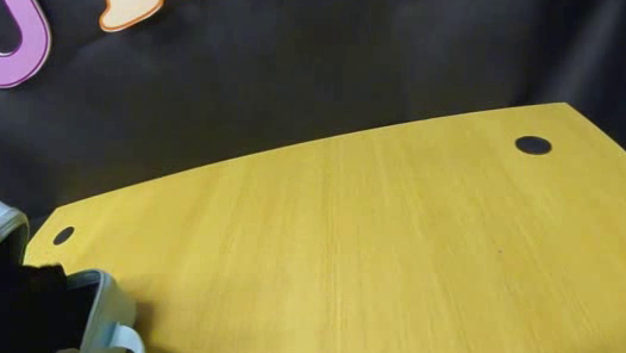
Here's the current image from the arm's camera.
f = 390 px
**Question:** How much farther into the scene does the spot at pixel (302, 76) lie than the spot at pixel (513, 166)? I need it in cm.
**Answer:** 17.1

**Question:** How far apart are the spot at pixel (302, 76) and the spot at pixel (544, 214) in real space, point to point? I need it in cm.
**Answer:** 45.3

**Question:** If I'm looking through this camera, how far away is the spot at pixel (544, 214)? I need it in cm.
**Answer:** 38.0

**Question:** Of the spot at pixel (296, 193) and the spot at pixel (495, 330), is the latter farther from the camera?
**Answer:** no

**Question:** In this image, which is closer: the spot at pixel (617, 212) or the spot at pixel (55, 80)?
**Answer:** spot at pixel (617, 212)

